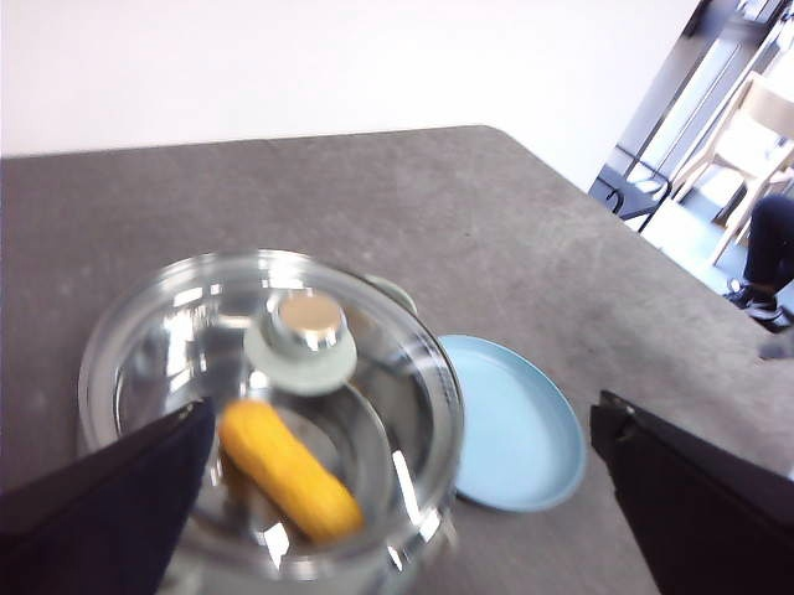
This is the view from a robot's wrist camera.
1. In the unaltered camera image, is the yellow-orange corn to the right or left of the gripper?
left
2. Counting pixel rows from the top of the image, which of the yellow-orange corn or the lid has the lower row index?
the lid
